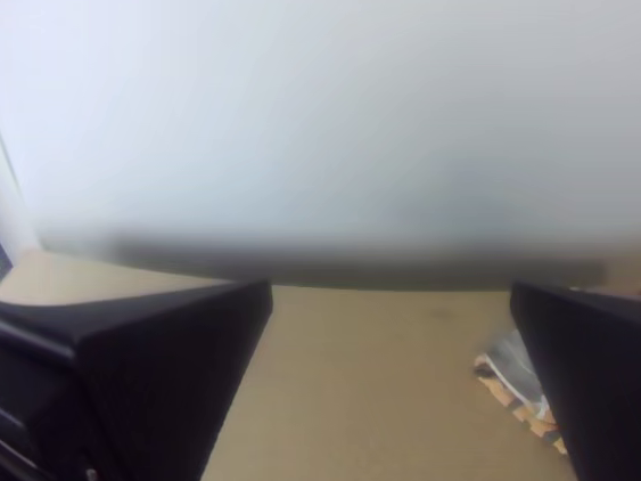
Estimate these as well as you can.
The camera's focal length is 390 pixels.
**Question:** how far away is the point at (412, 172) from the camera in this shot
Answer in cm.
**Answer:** 60.2 centimeters.

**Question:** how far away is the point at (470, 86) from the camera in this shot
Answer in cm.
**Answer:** 49.1 centimeters.

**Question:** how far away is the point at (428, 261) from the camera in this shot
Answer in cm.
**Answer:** 71.0 centimeters.

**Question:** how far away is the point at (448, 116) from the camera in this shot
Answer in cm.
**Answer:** 52.9 centimeters.

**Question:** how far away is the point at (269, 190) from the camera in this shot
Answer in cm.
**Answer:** 69.2 centimeters.

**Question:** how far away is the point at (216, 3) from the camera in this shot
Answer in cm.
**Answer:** 50.4 centimeters.

